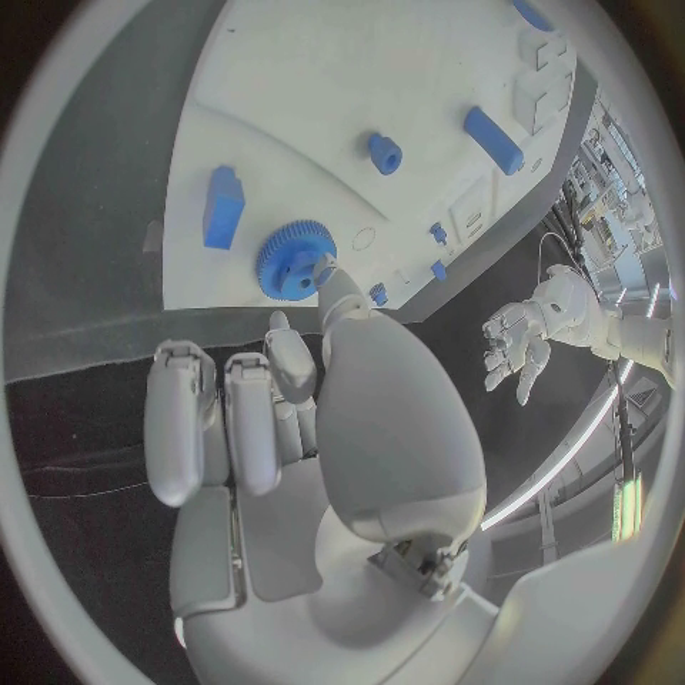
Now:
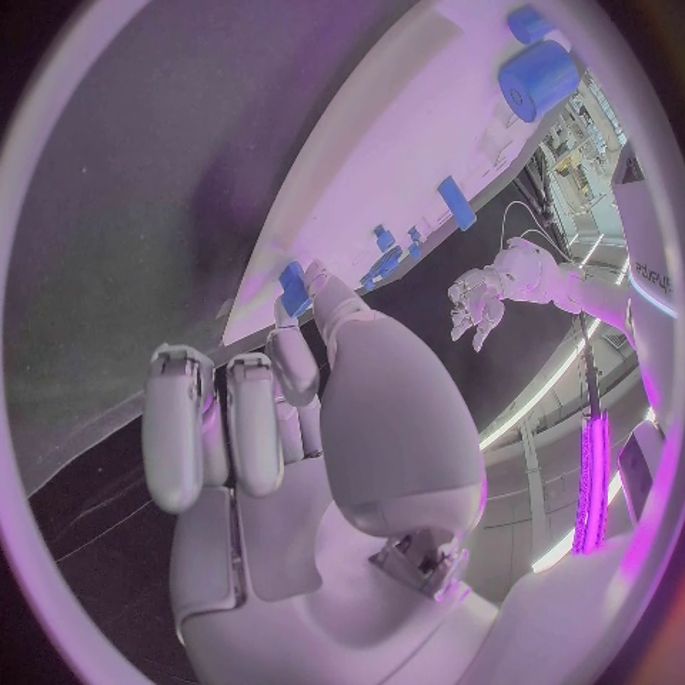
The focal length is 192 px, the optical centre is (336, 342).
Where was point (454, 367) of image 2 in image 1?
[474, 430]
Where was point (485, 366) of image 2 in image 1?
[509, 432]
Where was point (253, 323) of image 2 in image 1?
[208, 293]
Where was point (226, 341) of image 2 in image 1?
[173, 309]
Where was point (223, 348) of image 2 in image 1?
[175, 324]
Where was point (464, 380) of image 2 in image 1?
[484, 445]
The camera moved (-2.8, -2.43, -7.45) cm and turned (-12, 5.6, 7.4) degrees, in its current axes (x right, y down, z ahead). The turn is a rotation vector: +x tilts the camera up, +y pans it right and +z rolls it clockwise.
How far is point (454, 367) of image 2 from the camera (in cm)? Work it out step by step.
Same point in image 1: (474, 430)
Lens distortion: too large to triangulate
Depth ≈ 101.0 cm
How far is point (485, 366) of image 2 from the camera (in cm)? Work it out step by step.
Same point in image 1: (509, 432)
Lens distortion: too large to triangulate
Depth ≈ 98.4 cm
